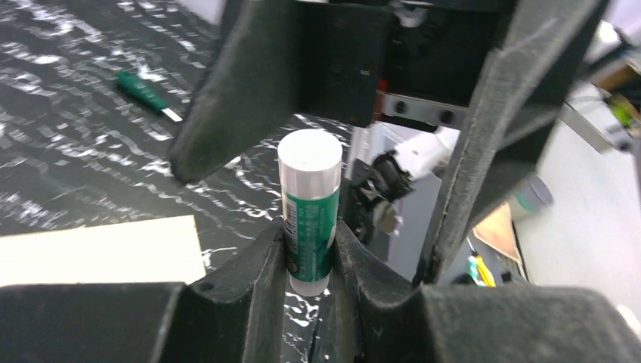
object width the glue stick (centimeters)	1.8
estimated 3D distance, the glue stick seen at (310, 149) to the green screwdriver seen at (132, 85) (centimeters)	52.4
